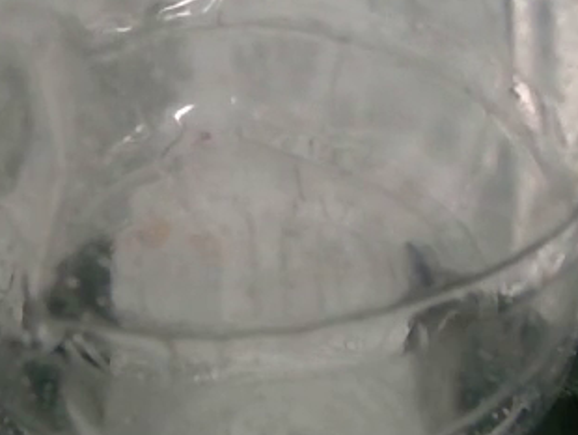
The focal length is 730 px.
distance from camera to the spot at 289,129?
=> Approx. 0.332 metres.
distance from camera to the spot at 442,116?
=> Approx. 0.326 metres.
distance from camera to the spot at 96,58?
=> Approx. 0.336 metres.
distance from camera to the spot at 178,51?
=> Approx. 0.335 metres.
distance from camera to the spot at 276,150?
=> Approx. 0.331 metres.
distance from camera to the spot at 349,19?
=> Approx. 0.331 metres.
